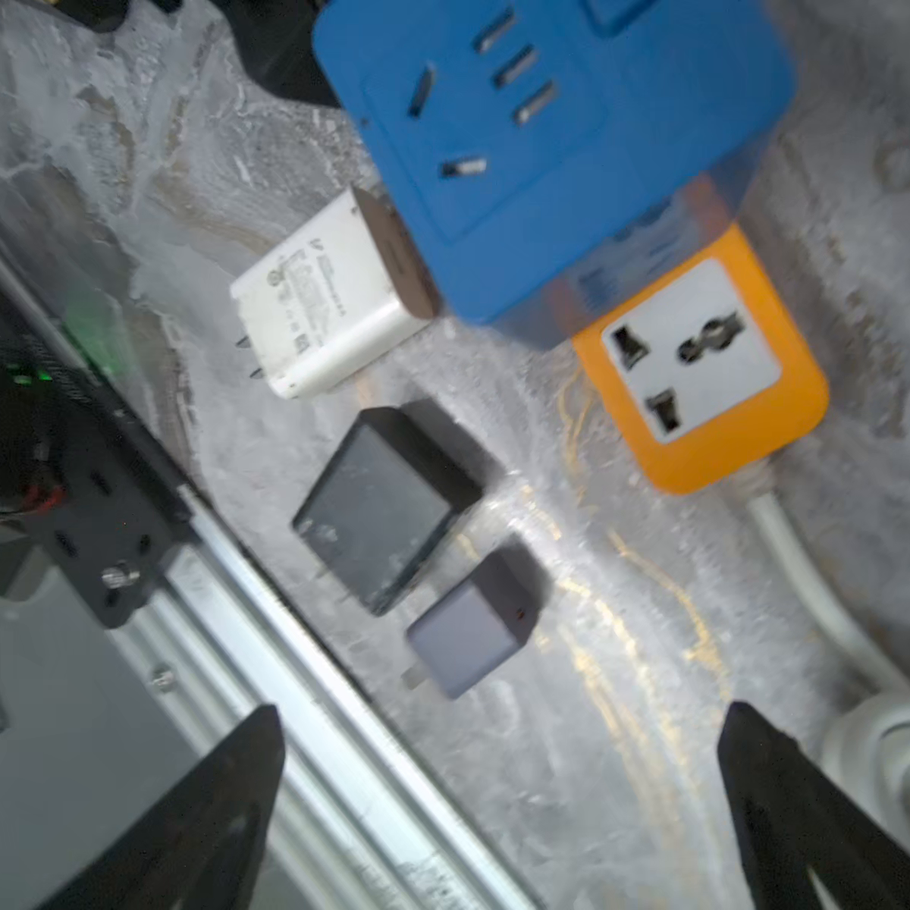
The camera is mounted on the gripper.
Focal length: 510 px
Would choosing the small grey plug seen at <474, 622> be an error if the request was for whichever of the small grey plug seen at <474, 622> and the white plug seen at <327, 300> is further left in the image?
Answer: yes
If a person looks straight into the lens, is the black plug seen at <388, 504> on their left side relative to the orange power strip seen at <699, 370>?
Answer: no
To keep a tool well away from the white plug seen at <327, 300>, on which side of the orange power strip seen at <699, 370> should it wait, right or left in the image?
Answer: right
In a camera coordinate system whose z axis points into the scene, would the black plug seen at <388, 504> sit at a lower z than the blue cube adapter seen at <550, 142>?
Answer: no
Suppose the blue cube adapter seen at <550, 142> stays put and the black plug seen at <388, 504> is blown away from it. Would the black plug seen at <388, 504> drift to the right in the photo?
Answer: no
